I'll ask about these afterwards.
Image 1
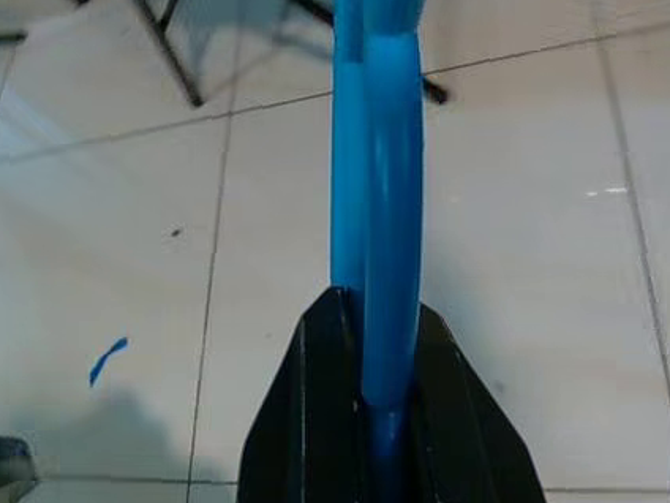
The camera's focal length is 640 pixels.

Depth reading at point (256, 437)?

75 millimetres

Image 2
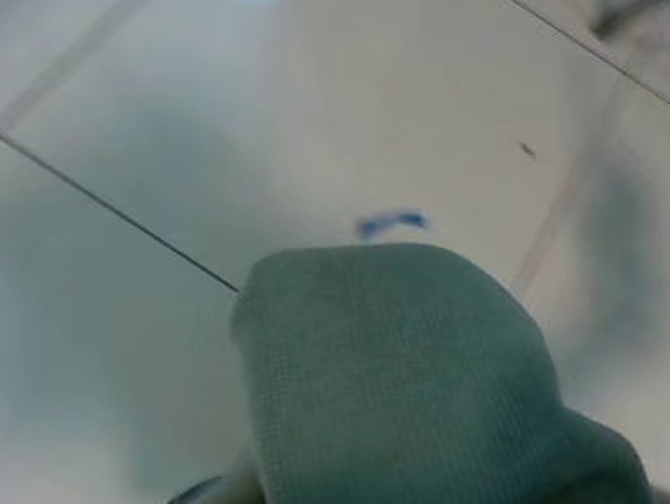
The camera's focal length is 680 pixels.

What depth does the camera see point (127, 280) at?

687 millimetres

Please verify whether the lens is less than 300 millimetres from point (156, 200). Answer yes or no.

No

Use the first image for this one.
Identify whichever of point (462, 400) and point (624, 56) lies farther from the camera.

Point (624, 56)

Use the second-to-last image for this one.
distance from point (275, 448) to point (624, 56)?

926 millimetres

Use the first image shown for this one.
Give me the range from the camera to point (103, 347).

941 millimetres

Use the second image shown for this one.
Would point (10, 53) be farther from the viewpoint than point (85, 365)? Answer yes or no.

Yes

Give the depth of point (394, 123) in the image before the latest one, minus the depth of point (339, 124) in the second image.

-696 millimetres

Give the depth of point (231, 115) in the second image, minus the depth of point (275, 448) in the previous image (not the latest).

689 millimetres

